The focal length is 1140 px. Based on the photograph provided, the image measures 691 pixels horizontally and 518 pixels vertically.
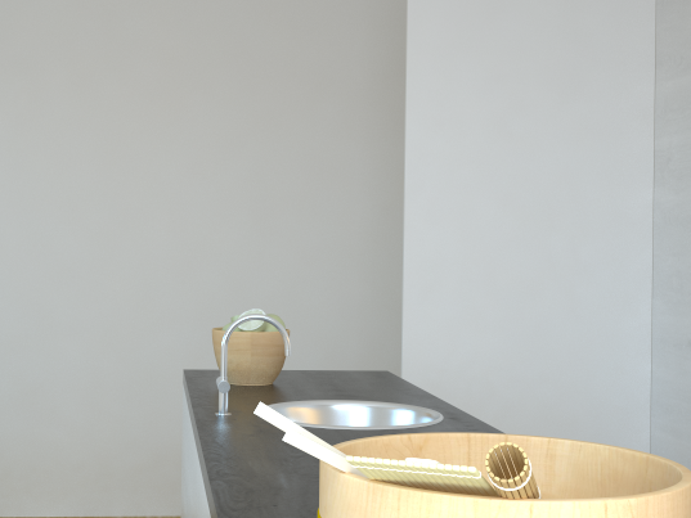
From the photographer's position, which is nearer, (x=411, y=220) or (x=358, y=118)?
(x=411, y=220)

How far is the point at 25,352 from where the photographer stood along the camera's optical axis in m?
5.36

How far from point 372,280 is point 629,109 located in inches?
66.5

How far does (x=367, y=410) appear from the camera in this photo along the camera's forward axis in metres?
2.64

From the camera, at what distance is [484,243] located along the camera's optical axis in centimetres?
433

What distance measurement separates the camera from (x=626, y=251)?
14.5 ft

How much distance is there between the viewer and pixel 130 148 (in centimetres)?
544

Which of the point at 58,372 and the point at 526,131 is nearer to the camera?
the point at 526,131

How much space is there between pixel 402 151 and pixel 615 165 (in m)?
1.46

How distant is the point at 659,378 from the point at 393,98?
201 centimetres

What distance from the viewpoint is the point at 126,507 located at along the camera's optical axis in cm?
545

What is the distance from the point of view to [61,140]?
5.38 metres

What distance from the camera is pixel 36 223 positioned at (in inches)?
211

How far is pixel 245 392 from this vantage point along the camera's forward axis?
2.79 metres

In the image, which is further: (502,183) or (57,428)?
(57,428)

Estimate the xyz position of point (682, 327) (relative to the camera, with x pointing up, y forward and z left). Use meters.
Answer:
(-0.24, 4.19, -1.20)

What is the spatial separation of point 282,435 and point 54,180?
11.6ft

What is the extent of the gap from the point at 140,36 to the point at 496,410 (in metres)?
2.51

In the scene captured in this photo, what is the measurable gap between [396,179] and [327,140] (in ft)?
1.29

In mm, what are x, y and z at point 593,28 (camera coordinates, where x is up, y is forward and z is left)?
(874, 4391, -937)

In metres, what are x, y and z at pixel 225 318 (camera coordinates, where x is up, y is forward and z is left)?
(-0.29, 5.52, 0.58)
